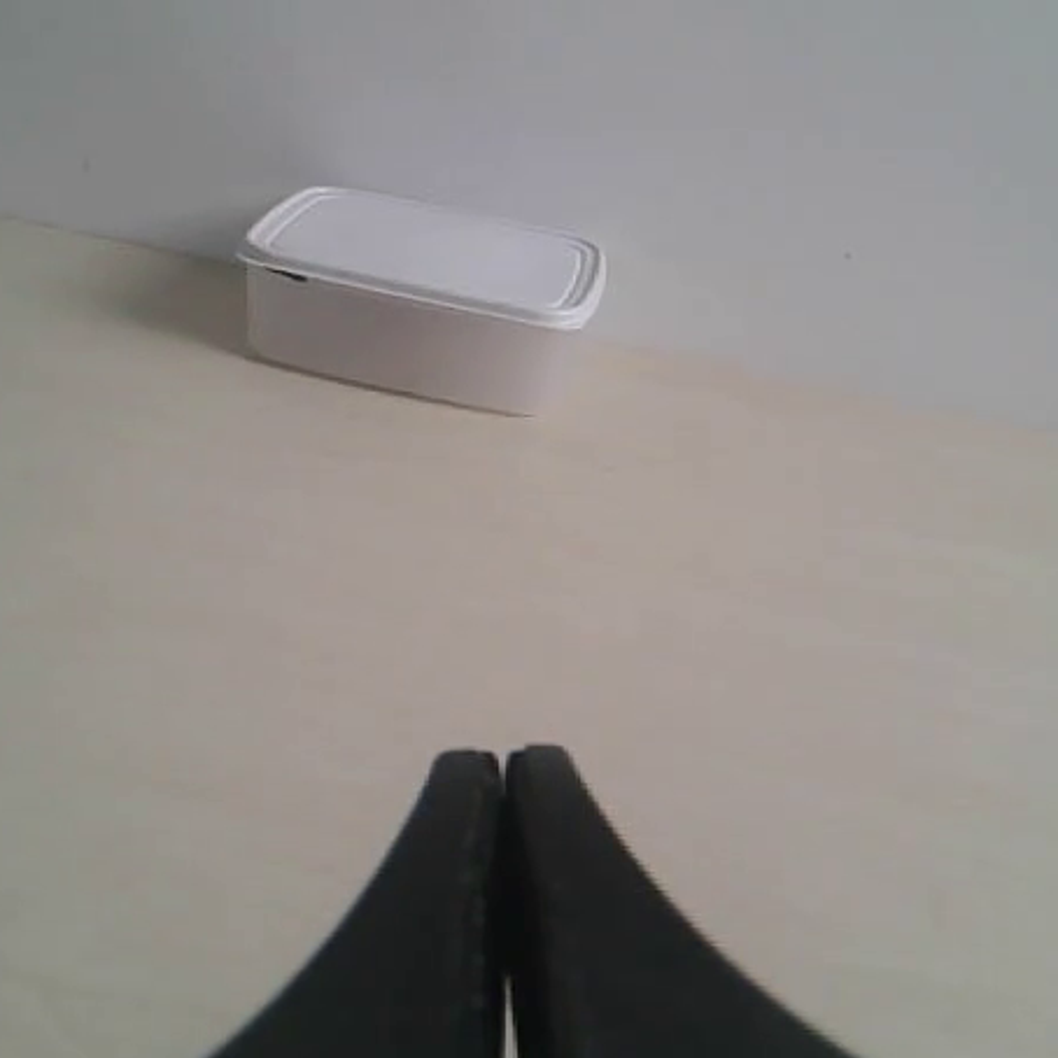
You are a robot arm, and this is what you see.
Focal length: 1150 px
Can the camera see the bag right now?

no

